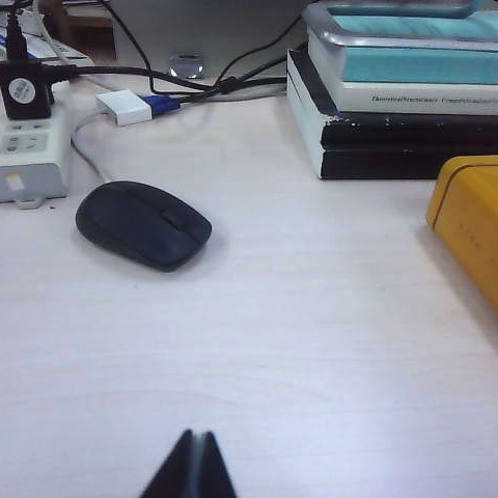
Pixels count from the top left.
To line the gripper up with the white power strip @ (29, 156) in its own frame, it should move 15.8 cm left and 3.3 cm down.
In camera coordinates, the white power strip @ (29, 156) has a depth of 36.2 cm.
